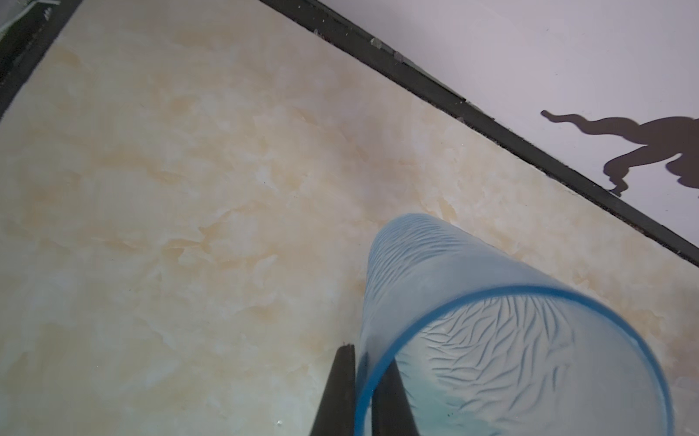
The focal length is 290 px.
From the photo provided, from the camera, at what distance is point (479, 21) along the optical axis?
9.71 inches

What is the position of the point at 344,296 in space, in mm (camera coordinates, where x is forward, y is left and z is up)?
(259, 3, -63)

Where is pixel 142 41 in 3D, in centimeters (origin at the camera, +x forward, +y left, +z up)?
(22.5, 16.1, 12.9)

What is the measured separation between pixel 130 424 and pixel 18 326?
9.2 cm

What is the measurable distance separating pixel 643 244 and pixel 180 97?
56.0 centimetres

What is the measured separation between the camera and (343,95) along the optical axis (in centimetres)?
27.0

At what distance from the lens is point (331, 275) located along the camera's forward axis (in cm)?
25.7

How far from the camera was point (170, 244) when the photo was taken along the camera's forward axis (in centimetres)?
22.4

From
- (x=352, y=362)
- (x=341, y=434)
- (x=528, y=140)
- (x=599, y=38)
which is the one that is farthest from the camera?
(x=528, y=140)

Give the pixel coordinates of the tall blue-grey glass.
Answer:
(502, 355)

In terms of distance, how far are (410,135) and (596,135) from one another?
223 millimetres

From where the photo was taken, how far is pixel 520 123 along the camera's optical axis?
33.5cm

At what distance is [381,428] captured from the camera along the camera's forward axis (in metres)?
0.064

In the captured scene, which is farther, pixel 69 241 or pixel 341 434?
pixel 69 241

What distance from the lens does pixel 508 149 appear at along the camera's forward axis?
1.102 feet

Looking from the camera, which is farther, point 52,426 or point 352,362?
point 52,426

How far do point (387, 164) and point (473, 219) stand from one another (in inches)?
4.28

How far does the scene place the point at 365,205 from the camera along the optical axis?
27.0 centimetres
